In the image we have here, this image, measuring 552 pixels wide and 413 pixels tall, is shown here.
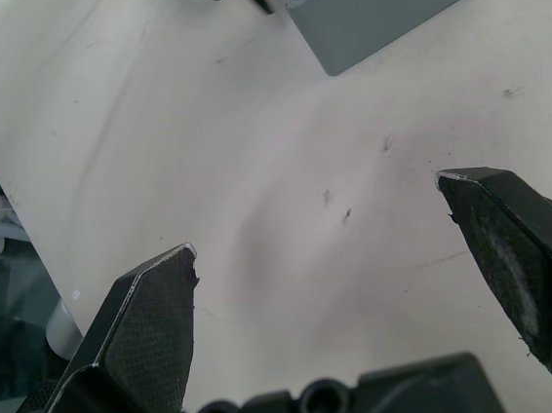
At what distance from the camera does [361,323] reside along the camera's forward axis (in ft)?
0.407

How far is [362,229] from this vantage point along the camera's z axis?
0.136m

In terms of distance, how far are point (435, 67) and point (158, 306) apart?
0.132 m

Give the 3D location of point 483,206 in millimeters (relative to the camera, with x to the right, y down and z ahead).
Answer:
(43, 0, 78)

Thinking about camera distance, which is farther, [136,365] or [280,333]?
[280,333]

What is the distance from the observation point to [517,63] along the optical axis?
13.6cm

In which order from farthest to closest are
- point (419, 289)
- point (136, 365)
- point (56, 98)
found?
point (56, 98), point (419, 289), point (136, 365)

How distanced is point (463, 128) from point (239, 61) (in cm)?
10.6

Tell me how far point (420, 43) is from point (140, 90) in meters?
0.137

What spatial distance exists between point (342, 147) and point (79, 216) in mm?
128

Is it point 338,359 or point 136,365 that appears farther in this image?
point 338,359

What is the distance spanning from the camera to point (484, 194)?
0.252 feet

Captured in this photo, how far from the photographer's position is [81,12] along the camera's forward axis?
239mm

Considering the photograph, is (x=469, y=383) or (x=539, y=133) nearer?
(x=469, y=383)

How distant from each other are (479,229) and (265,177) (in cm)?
8.9

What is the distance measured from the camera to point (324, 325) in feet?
0.419

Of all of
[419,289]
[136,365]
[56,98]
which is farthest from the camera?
[56,98]

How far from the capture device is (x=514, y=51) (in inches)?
5.43

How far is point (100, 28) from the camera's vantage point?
22.7cm

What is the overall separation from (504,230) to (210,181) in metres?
0.118

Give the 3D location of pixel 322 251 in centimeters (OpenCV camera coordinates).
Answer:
(1.7, 1.6, 13.7)

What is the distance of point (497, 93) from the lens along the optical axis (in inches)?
5.31

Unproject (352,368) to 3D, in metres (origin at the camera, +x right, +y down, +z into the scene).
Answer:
(0.024, 0.051, 0.120)
